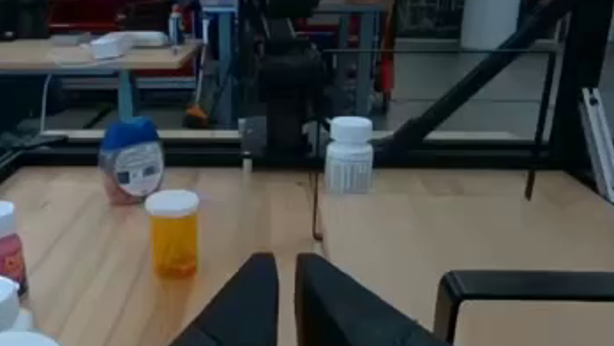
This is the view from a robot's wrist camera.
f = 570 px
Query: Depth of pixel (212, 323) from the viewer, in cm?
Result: Approximately 7.3cm
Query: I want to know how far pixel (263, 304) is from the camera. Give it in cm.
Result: Approximately 8.1cm
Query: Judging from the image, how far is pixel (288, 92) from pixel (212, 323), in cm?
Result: Approximately 68.2cm
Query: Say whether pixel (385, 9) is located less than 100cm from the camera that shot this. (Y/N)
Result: N
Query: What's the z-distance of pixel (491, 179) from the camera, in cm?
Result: Approximately 75.8cm
